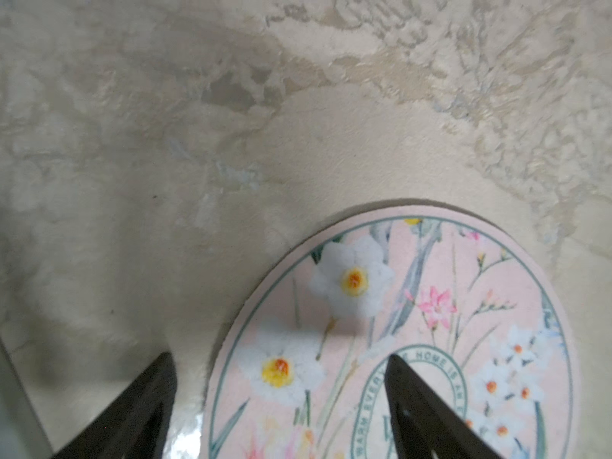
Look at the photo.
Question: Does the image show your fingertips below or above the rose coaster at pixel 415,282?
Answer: Below.

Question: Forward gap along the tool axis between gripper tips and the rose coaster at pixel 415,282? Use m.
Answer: 0.022 m.

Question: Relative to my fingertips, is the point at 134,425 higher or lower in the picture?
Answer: Lower.

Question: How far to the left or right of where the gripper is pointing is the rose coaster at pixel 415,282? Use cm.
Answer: 5.1 cm to the right.

